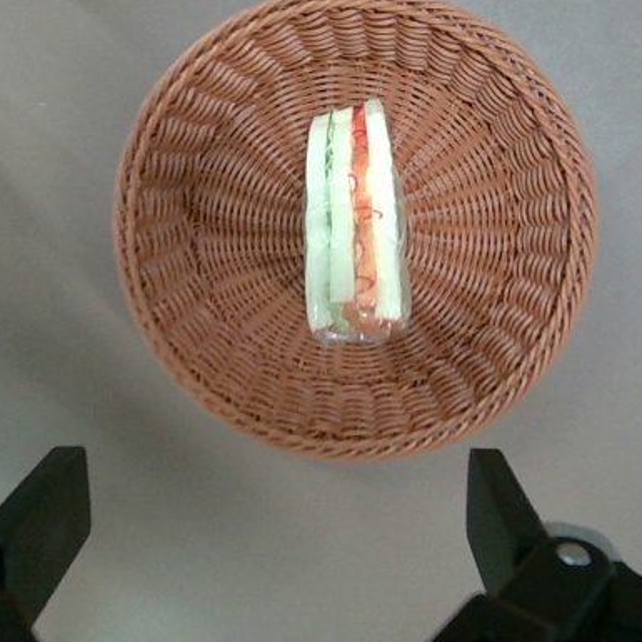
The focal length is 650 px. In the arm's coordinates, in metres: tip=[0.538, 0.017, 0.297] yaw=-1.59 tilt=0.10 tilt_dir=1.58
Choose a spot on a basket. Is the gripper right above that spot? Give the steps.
Basket: at (491, 159)
Where the gripper would land: (336, 300)
Offset right in the picture ≈ 0.091 m
Offset up in the picture ≈ 0.066 m
Picture right, in the arm's axes = (cos(yaw), sin(yaw)) = (cos(-1.59), sin(-1.59)) = (-0.019, -1.000)
Picture up, in the arm's axes = (-sin(yaw), cos(yaw)) = (1.000, -0.019)
Move = offset right × picture right + offset up × picture up = 0.091 × (-0.019, -1.000) + 0.066 × (1.000, -0.019) = (0.064, -0.092) m
Goal = tip + move = (0.538, 0.017) + (0.064, -0.092) = (0.602, -0.075) m
Length of the move = √(0.064² + (-0.092)²) = 0.112 m
Lined up (within 0.02 m)? 0.112 ≥ 0.02, so no
